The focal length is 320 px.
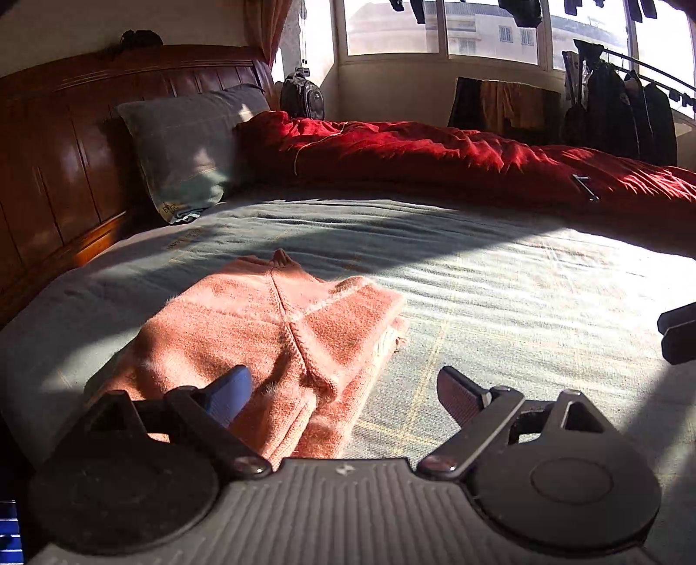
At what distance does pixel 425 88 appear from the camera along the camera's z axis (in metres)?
1.967

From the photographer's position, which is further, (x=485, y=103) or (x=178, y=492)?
(x=485, y=103)

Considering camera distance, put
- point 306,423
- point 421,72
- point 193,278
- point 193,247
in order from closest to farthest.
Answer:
point 306,423 → point 193,278 → point 193,247 → point 421,72

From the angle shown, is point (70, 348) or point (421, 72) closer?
point (70, 348)

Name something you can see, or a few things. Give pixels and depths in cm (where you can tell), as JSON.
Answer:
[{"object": "backpack", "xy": [302, 96], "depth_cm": 145.6}, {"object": "grey-green bed sheet", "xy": [500, 283], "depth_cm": 42.2}, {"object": "red quilt", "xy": [435, 152], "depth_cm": 75.5}, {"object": "salmon-pink knitted sweater", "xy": [270, 330], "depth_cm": 27.3}, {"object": "grey pillow", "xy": [187, 157], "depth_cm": 74.1}, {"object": "wooden headboard", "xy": [57, 152]}]

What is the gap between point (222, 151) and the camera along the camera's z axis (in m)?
0.846

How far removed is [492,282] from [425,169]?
44.5cm

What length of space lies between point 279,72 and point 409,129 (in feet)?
3.146

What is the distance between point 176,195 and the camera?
0.735m

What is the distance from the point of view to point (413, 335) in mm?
337

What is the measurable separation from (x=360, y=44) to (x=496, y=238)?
7.508ft

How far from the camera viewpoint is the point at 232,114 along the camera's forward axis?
0.883m

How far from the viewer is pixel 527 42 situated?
155.2cm

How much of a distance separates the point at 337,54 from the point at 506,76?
4.216ft

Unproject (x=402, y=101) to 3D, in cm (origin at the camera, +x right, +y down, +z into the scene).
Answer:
(41.6, -141.4, 206.9)

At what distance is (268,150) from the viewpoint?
0.901m

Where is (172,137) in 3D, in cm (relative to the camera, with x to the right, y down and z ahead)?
(-45.3, -41.1, 69.6)

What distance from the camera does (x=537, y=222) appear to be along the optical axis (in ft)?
2.022
